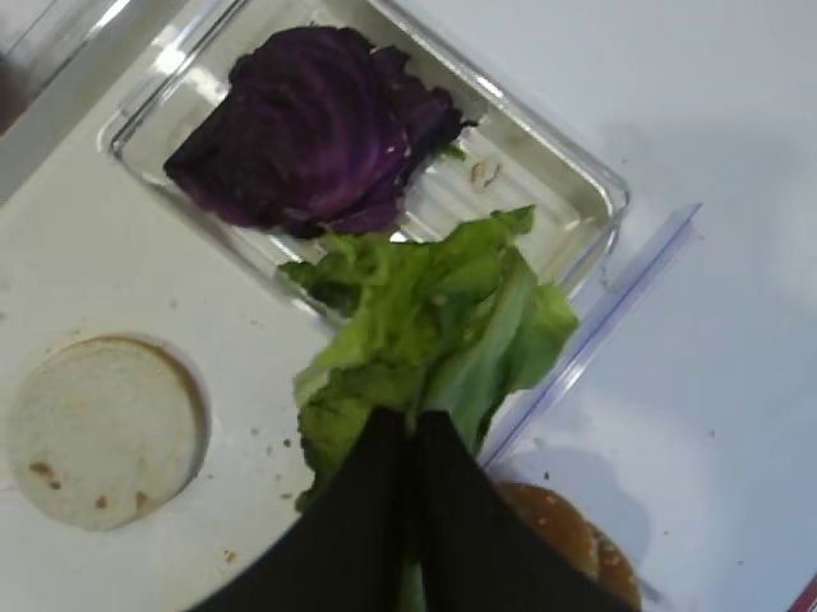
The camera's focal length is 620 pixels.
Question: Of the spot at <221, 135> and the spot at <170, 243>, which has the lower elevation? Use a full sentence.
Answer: The one that's lower is the spot at <170, 243>.

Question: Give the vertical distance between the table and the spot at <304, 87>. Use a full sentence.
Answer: The spot at <304, 87> is 4.2 centimeters above the table.

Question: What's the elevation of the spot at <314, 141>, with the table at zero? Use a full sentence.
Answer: The spot at <314, 141> is 4.2 centimeters above the table.

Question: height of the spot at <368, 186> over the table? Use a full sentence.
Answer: Relative to the table, the height of the spot at <368, 186> is 4.2 centimeters.

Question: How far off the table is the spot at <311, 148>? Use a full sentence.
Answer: Relative to the table, the height of the spot at <311, 148> is 4.2 centimeters.

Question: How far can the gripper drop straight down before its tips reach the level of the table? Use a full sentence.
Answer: To bring its tips level with the table, the hand must descend 19.8 centimeters.

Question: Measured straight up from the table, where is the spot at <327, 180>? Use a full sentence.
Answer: Relative to the table, the height of the spot at <327, 180> is 4.2 centimeters.

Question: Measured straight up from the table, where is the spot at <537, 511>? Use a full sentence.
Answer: Measured up from the table, the spot at <537, 511> is at 5.9 centimeters.

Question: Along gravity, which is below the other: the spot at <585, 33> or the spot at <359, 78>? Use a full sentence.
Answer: Of the spot at <585, 33> and the spot at <359, 78>, the spot at <585, 33> is lower.

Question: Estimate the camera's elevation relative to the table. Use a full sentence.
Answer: The lens's height over the table is 31.9 centimeters.

